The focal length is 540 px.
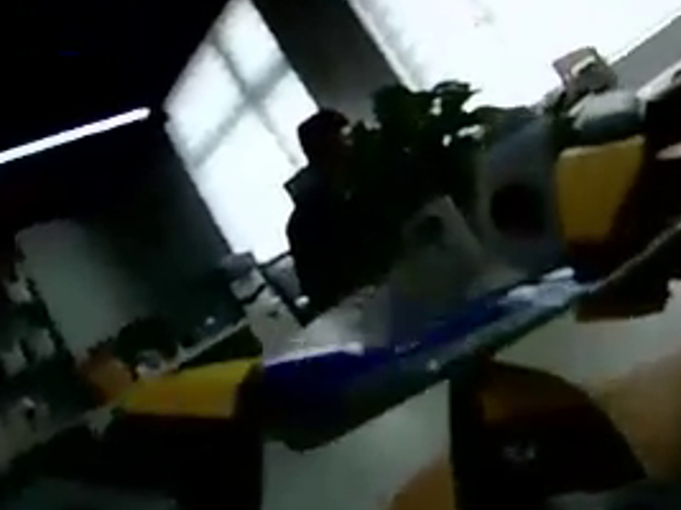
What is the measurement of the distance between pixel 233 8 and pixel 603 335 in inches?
149.80

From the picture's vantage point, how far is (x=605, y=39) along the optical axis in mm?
2107

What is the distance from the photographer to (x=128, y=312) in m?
5.229

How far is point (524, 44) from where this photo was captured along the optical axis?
7.818 ft

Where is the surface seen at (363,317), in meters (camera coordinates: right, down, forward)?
(0.046, 0.131, 1.106)

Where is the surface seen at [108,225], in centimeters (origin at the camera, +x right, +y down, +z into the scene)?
(-248.5, -22.2, 537.7)

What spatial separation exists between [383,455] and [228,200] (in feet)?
14.206

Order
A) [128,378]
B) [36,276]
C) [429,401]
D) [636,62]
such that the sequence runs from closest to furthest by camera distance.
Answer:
1. [429,401]
2. [636,62]
3. [128,378]
4. [36,276]

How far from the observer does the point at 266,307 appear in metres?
3.648

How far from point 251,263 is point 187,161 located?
5.092 ft

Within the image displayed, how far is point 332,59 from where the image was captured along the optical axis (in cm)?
318.4

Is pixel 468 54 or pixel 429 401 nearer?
pixel 429 401

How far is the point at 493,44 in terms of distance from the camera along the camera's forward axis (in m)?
2.484

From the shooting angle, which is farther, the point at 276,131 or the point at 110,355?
the point at 276,131

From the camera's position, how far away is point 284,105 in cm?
363.5

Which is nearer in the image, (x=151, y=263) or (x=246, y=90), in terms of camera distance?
(x=246, y=90)

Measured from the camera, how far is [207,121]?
14.153ft

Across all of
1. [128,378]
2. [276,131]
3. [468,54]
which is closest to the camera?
[468,54]

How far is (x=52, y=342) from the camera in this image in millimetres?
4756

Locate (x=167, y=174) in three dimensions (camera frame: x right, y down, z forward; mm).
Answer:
(-1748, -755, 5146)

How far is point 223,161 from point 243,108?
0.617m

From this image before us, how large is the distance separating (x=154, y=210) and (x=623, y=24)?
16.492 ft

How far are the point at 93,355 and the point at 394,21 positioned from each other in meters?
2.674
